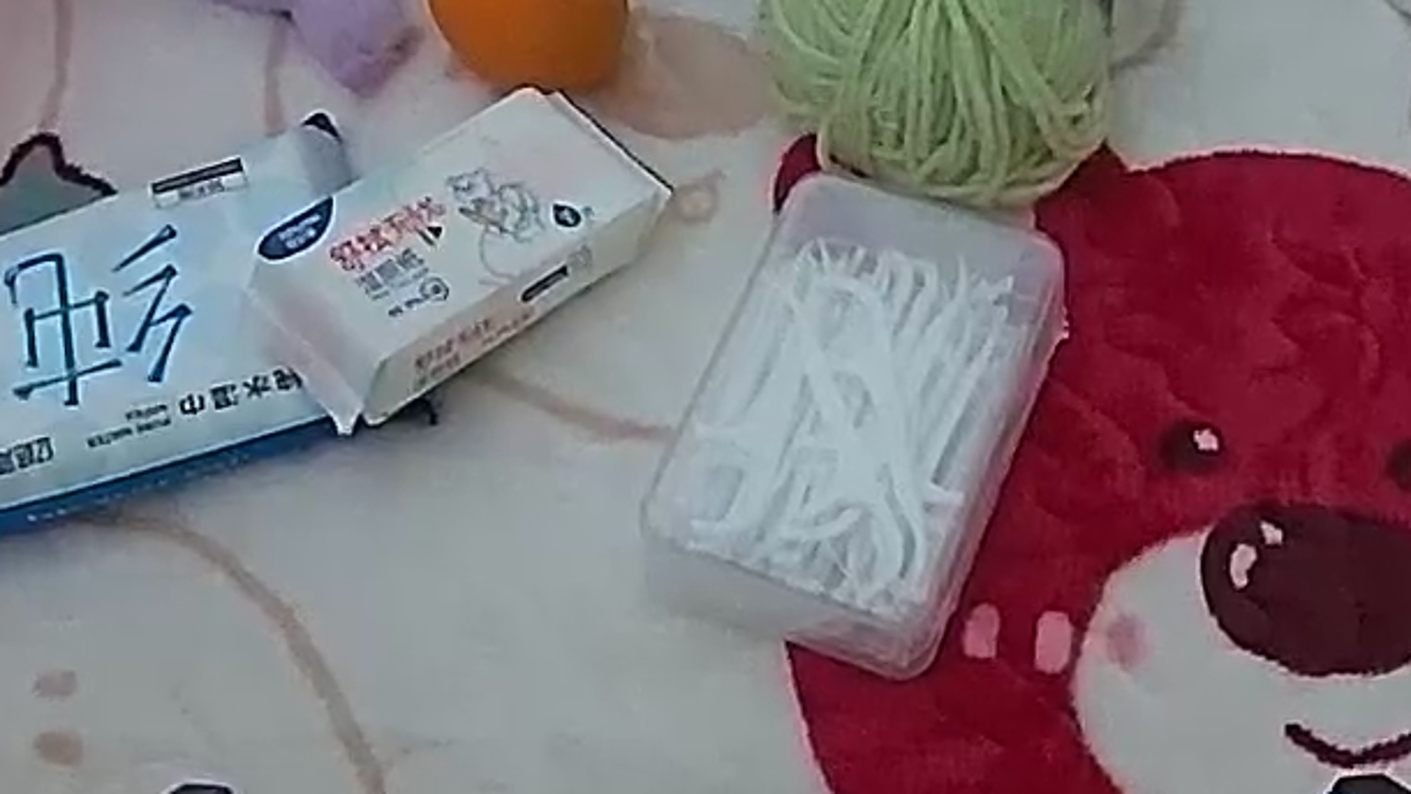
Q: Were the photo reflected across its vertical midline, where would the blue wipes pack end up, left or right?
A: right
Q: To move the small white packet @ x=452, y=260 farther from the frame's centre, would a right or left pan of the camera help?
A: right
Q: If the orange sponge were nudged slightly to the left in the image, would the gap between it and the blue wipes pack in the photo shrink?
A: yes
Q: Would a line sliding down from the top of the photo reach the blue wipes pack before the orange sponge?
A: no
